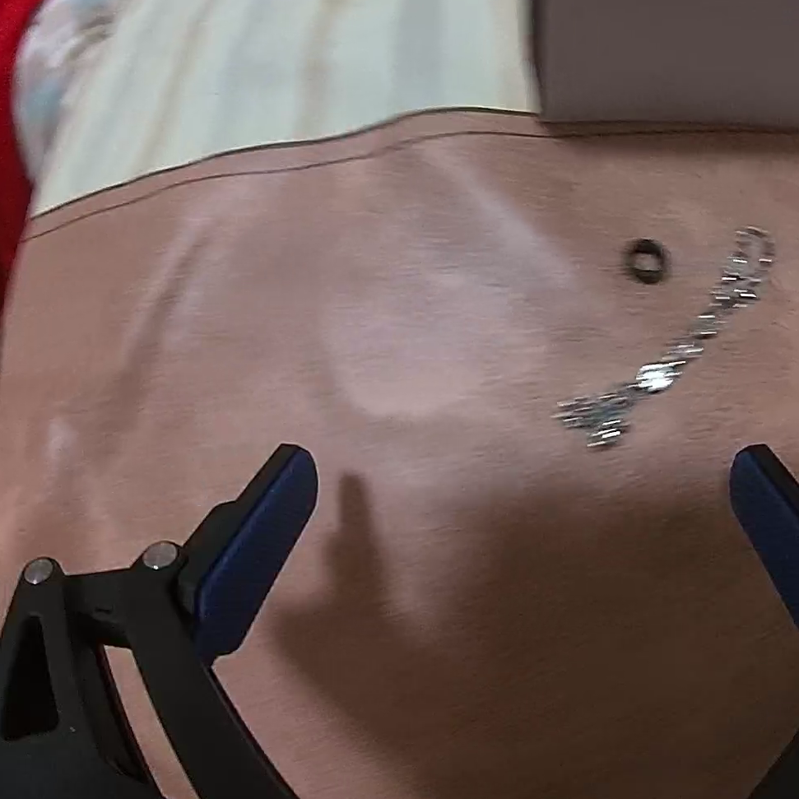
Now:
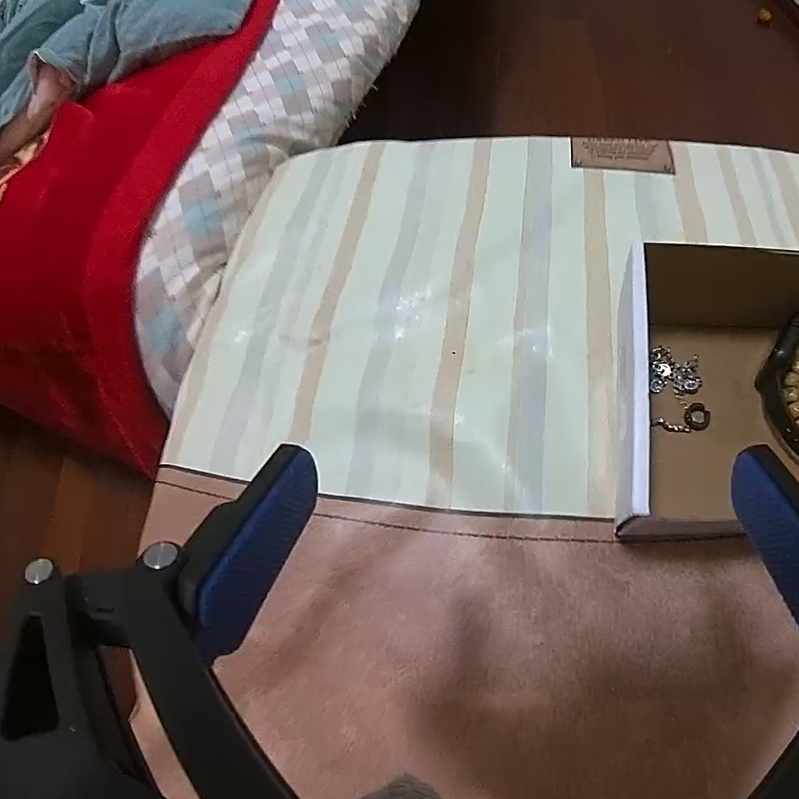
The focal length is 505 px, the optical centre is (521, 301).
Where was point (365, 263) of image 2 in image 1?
out of view
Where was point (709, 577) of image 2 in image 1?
[692, 177]
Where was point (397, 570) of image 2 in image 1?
[253, 223]
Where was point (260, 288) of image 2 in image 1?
[137, 27]
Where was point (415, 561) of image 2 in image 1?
[277, 205]
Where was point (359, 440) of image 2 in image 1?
[221, 97]
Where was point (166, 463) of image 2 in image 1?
[30, 219]
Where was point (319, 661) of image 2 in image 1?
[158, 388]
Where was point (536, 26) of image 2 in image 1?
out of view
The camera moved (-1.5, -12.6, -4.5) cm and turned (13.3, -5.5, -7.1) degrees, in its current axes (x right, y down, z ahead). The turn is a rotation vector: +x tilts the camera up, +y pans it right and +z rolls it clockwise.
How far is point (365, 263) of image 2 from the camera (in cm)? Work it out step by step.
Match in image 1: out of view, so can't triangulate
Depth ≈ 30.6 cm
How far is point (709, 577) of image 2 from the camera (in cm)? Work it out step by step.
Match in image 1: (692, 177)
Lens distortion: too large to triangulate
Depth ≈ 19.9 cm
